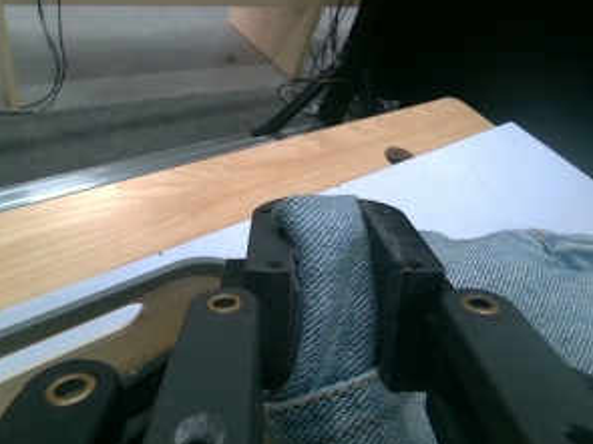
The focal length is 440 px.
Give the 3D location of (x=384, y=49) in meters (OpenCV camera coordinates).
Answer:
(0.312, -0.615, 1.573)

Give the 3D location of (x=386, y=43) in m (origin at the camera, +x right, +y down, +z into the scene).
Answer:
(0.317, -0.631, 1.560)

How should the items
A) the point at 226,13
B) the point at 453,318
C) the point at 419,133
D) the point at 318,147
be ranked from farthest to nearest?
the point at 226,13 → the point at 419,133 → the point at 318,147 → the point at 453,318

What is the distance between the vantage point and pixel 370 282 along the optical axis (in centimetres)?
9.2

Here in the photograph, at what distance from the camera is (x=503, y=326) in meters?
0.067

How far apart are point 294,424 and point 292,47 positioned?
206.6cm

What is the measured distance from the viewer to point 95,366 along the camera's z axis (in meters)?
0.061

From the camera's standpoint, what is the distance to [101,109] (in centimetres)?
150.8

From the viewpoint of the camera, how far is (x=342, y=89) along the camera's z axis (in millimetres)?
1685

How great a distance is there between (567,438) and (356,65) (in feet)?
5.498

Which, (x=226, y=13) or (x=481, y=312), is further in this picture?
(x=226, y=13)

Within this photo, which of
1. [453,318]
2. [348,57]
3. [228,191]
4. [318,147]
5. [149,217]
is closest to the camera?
[453,318]

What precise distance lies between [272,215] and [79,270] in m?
0.276

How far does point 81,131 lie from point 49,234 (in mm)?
1223

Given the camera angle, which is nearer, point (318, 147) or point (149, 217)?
point (149, 217)

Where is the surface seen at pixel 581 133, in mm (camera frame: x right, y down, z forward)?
(668, -207, 1047)

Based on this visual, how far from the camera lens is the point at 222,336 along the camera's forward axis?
0.210ft

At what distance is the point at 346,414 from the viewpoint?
0.268ft

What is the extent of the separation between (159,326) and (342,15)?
1.888 meters

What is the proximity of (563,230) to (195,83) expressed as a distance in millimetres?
1565

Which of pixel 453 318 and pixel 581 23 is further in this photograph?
pixel 581 23

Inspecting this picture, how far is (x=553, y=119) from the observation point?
3.612ft

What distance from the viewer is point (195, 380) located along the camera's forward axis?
0.056 meters
